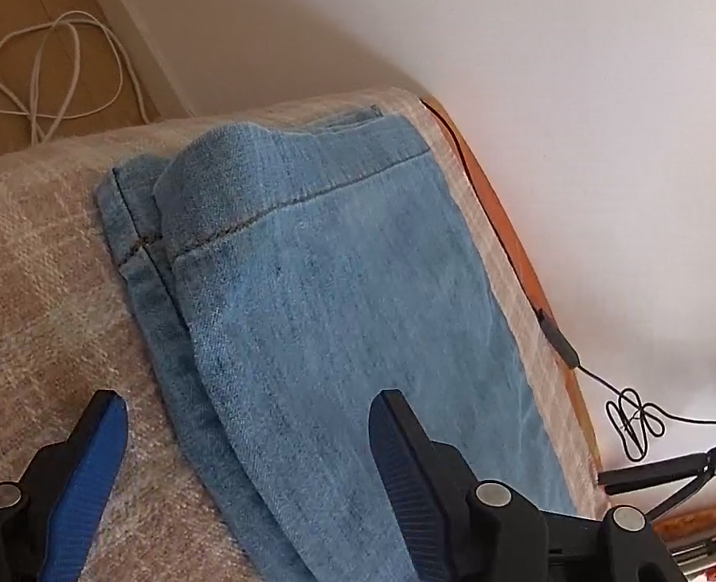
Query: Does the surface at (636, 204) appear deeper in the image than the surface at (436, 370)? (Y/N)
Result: Y
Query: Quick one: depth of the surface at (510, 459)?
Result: 26.7 cm
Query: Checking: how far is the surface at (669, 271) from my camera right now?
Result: 44.2 cm
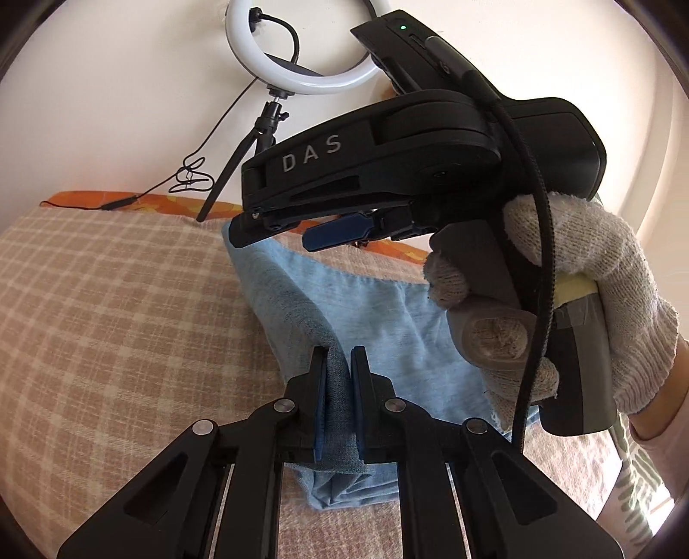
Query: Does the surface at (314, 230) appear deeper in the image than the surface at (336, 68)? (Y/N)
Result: N
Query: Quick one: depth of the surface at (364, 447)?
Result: 6.6 cm
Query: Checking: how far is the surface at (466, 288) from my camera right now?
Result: 9.1 cm
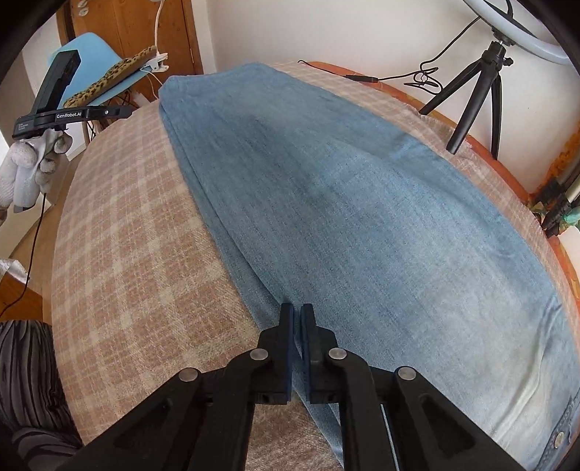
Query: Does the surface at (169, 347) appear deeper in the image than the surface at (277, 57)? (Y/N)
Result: N
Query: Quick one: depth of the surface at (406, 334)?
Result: 10.5 cm
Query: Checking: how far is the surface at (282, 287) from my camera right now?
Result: 12.9 cm
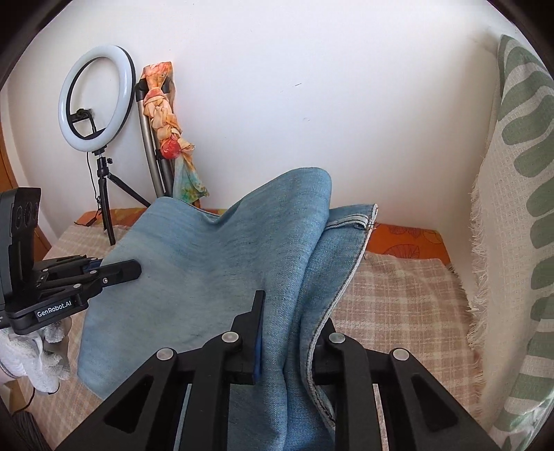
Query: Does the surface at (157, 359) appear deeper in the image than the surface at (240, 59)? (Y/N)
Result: N
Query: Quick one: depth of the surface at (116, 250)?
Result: 16.9 cm
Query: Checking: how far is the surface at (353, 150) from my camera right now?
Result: 29.0 cm
